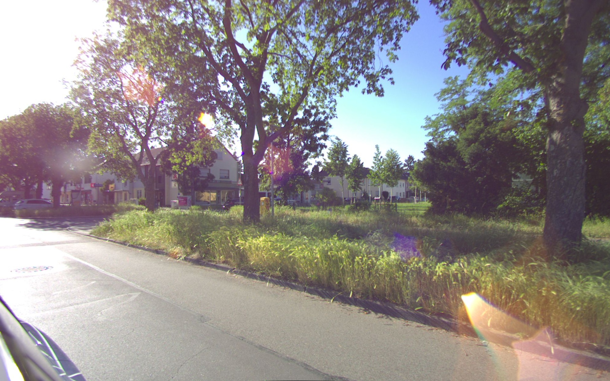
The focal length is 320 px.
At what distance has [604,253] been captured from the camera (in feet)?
16.0

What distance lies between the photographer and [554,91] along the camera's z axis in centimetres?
539

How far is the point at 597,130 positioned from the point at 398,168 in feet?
92.7

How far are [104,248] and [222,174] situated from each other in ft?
127

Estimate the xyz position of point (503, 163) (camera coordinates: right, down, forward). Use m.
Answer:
(8.95, -1.09, 13.99)

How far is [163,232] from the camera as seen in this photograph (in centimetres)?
1010

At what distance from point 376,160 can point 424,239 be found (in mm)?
18229

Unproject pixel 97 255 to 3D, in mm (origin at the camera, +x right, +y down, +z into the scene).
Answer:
(-5803, 1826, 9075)

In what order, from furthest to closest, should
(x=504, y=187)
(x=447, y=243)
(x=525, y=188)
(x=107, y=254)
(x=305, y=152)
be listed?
1. (x=305, y=152)
2. (x=504, y=187)
3. (x=525, y=188)
4. (x=107, y=254)
5. (x=447, y=243)

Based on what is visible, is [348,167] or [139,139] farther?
[348,167]

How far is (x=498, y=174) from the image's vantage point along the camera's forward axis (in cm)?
1445

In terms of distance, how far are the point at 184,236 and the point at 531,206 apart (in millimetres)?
13467

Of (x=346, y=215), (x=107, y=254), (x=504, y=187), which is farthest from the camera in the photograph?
(x=346, y=215)

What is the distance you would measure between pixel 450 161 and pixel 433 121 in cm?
1657

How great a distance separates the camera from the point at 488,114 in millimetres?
15463

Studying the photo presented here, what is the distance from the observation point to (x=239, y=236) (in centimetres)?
747

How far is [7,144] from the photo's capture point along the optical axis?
24.7 m

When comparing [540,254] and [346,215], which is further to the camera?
[346,215]

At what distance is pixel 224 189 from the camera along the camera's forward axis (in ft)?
159

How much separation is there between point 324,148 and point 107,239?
46.5 feet

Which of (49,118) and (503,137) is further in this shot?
(49,118)

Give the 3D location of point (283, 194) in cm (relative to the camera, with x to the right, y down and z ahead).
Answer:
(-118, 37, 2272)

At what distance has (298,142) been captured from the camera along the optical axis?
22837 mm
